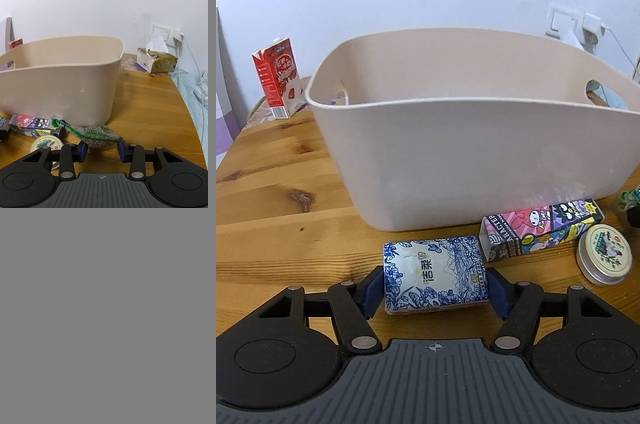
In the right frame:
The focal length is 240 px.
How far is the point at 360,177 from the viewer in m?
0.13

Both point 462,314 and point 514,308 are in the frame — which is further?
point 462,314

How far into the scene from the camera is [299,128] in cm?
30.8

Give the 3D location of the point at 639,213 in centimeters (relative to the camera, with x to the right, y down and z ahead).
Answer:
(18.8, 0.1, 15.6)

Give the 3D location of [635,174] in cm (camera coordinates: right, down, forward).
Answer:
(28.8, -5.3, 24.3)

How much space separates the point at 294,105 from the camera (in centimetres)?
33.5

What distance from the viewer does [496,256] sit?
17.3cm

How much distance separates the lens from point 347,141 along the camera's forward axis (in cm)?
11.2

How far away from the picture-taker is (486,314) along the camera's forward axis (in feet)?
0.51

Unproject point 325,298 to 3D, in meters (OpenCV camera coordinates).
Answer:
(-0.042, 0.035, 0.089)

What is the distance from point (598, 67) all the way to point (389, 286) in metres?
0.33

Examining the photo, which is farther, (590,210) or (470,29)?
(470,29)

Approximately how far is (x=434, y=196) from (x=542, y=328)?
116mm

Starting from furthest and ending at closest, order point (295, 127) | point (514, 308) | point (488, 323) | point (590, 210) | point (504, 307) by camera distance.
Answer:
point (295, 127) > point (590, 210) > point (488, 323) > point (504, 307) > point (514, 308)

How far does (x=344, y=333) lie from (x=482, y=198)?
12.0 centimetres

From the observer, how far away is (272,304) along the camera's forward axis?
3.02 inches

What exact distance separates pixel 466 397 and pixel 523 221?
14.8cm

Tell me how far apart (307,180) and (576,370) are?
0.883ft

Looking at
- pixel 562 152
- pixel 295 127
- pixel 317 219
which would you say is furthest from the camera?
pixel 295 127

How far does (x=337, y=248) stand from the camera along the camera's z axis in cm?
19.0

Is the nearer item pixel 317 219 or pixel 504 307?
pixel 504 307

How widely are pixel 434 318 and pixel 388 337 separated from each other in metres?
0.04

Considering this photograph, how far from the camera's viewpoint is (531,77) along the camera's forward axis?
0.904 feet
